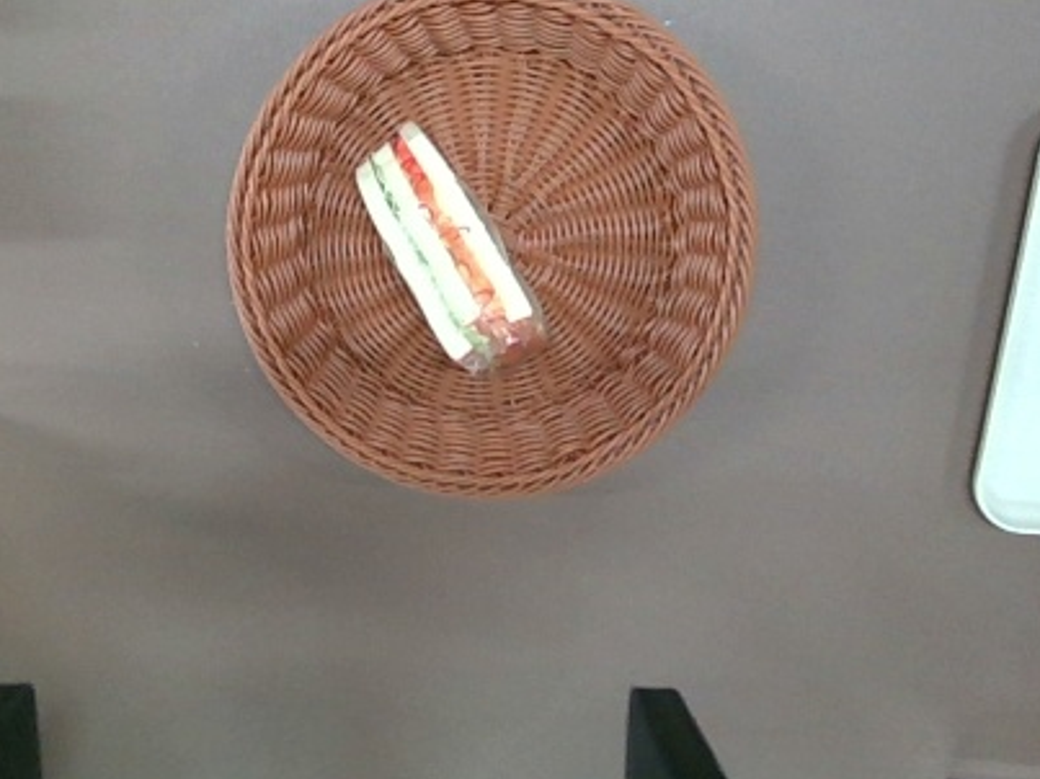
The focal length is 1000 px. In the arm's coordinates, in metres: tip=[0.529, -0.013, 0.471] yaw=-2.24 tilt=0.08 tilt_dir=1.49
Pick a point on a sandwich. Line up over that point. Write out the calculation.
Sandwich: pixel (450, 248)
Spot straight below the gripper: (440, 308)
Offset right in the image ~ 0.008 m
Offset up in the image ~ 0.045 m
Image right, in the arm's axes = (cos(yaw), sin(yaw)) = (cos(-2.24), sin(-2.24)) = (-0.620, -0.784)
Image up, in the arm's axes = (-sin(yaw), cos(yaw)) = (0.784, -0.620)
Move = offset right * image right + offset up * image up = 0.008 * (-0.620, -0.784) + 0.045 * (0.784, -0.620) = (0.030, -0.034) m
New position = tip + move = (0.529, -0.013) + (0.030, -0.034) = (0.559, -0.047) m
Distance to move = sqrt(0.030**2 + (-0.034)**2) = 0.045 m
Lined up before moving (within 0.02 m)? 0.045 >= 0.02, so no
